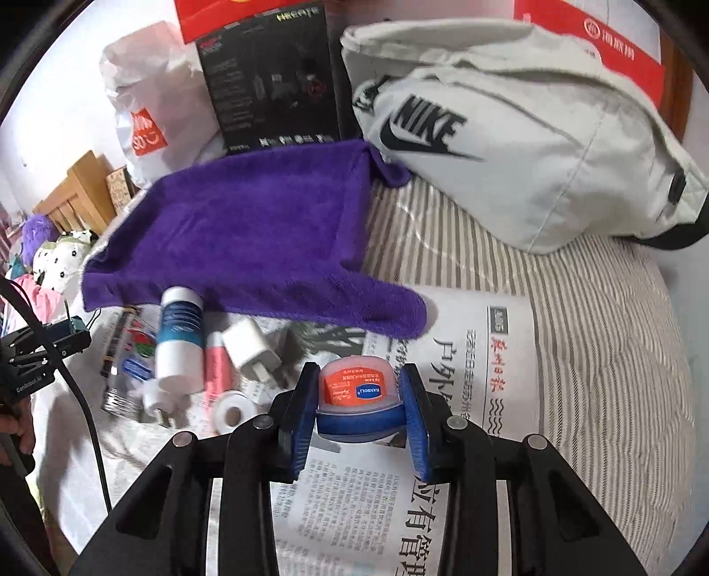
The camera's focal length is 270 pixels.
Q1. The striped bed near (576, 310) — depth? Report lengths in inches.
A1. 7.0 inches

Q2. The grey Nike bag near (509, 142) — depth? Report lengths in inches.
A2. 6.1 inches

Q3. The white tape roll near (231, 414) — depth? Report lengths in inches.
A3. 5.1 inches

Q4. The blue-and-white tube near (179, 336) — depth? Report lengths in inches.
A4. 6.1 inches

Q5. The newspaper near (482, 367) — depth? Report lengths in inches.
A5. 6.1 inches

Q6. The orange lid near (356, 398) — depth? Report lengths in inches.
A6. 3.9 inches

